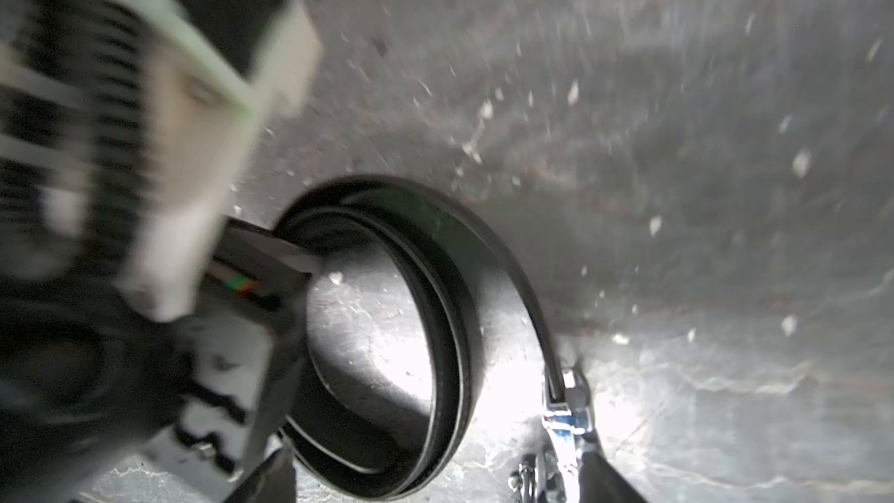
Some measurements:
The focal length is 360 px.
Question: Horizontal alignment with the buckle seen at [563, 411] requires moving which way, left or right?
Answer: Right

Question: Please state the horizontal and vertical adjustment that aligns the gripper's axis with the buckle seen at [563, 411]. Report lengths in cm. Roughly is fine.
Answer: 5 centimetres right / 4 centimetres down

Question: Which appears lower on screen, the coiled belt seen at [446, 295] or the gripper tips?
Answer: The gripper tips

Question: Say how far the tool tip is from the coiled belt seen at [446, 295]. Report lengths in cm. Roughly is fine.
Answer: 8 centimetres

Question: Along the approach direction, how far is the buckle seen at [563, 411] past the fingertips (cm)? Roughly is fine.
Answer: 5 centimetres

